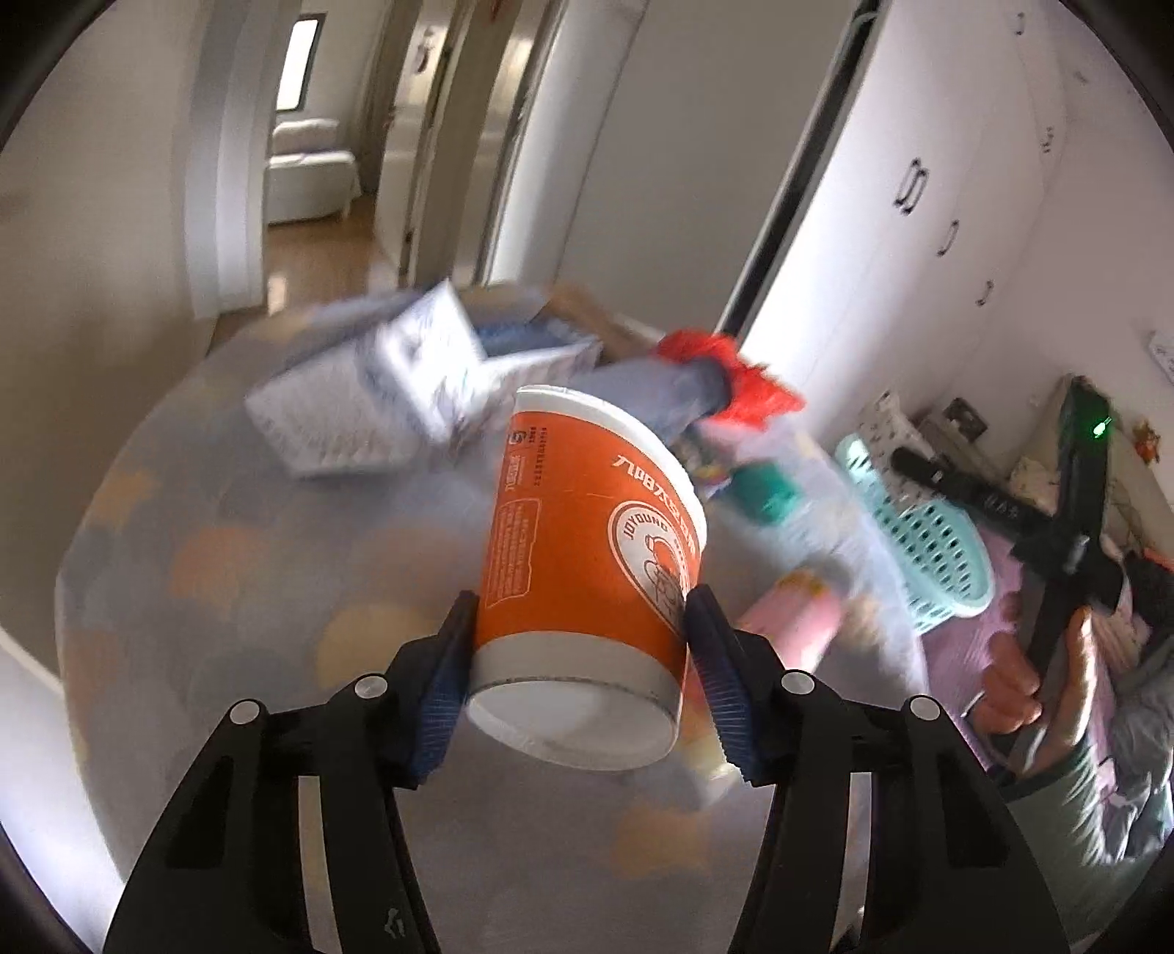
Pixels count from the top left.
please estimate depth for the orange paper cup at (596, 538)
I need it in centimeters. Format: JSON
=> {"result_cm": 10.4}
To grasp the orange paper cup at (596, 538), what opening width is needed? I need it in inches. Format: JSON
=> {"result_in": 1.9}
